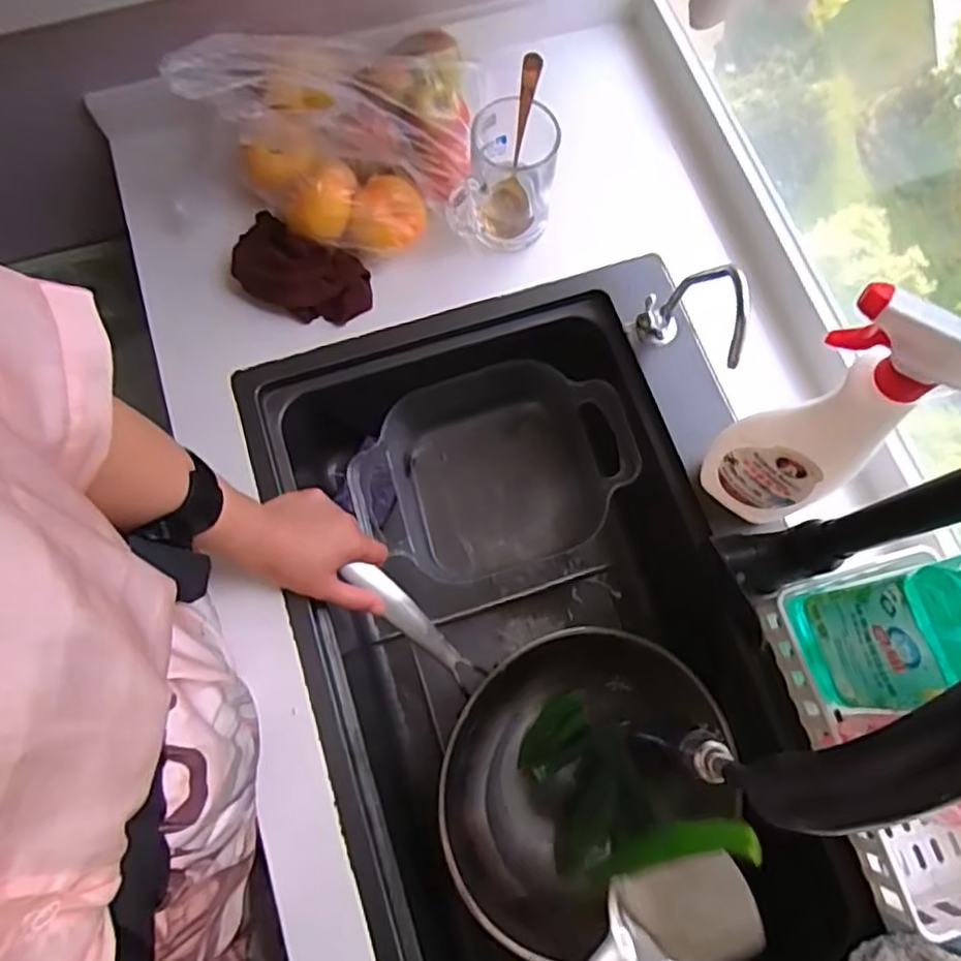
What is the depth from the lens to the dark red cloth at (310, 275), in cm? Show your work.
Edges: (237, 242), (370, 310)
True size across the line of sight ~ 14.7 cm
Size in pixels = sqrt((370 - 237)**2 + (310 - 242)**2) = 149 px
Focal length ~ 670 px
Distance from the camera = focal length * true size / size in pixels = 670 * 14.7 / 149 = 66.1 cm
